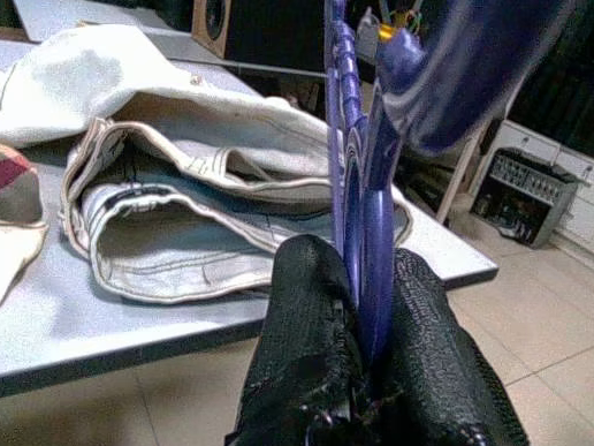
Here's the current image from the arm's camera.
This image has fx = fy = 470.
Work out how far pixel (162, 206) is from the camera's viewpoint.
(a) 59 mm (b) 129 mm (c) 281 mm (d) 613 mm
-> c
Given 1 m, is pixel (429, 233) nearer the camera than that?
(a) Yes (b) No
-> a
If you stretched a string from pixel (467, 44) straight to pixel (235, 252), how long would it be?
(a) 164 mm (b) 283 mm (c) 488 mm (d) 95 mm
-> b
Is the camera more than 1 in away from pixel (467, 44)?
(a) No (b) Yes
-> b
